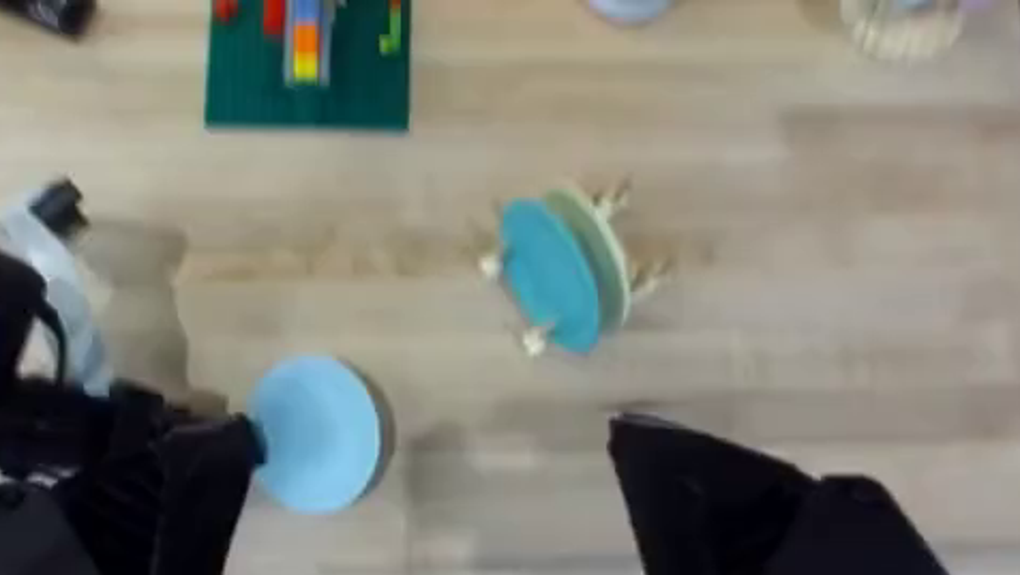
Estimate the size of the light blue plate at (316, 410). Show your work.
True size ≈ 11.7 cm
Edges: (312, 356), (323, 514)
Apparent size = √((323 − 312)² + (514 − 356)²) = 158 px
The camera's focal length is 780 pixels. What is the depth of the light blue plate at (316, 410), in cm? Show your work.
Depth = focal length × true size / apparent size = 780 × 11.7 / 158 = 57.8 cm
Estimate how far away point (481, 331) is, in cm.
59.8
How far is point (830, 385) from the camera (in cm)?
59.7
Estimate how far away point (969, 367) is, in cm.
60.1
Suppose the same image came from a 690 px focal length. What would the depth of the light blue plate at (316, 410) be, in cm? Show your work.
Depth = focal length × true size / apparent size = 690 × 11.7 / 158 = 51.1 cm
